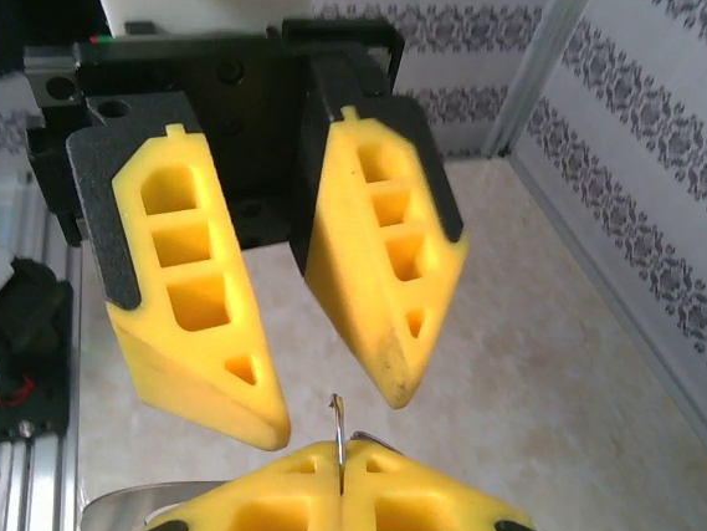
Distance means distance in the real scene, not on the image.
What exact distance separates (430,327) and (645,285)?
28.38 inches

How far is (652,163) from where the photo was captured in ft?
2.212

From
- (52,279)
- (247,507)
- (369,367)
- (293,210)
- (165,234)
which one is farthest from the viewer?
(52,279)

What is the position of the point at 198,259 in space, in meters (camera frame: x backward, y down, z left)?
(-0.101, -0.001, 0.032)

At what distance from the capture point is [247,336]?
0.298 feet

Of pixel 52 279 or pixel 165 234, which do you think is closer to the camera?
pixel 165 234

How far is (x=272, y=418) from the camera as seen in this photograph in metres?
0.088

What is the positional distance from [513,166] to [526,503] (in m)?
0.595

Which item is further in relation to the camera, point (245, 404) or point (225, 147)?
point (225, 147)

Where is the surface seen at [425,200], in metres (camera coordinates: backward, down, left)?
(-0.114, -0.015, -0.017)

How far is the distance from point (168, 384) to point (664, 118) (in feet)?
2.444

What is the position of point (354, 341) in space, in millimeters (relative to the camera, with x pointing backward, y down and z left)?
(-124, 19, 0)

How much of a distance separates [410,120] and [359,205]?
0.096 feet

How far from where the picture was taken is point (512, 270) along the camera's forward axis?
2.401ft

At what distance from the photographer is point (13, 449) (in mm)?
476

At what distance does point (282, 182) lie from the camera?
150 mm

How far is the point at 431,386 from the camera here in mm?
592

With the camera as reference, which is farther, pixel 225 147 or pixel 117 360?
pixel 117 360

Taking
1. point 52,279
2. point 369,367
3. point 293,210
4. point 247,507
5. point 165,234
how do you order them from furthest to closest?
point 52,279
point 293,210
point 369,367
point 165,234
point 247,507

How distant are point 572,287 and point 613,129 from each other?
238 mm

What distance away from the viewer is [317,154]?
5.00 inches

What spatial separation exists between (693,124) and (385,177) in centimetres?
66.1

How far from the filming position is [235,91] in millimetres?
122
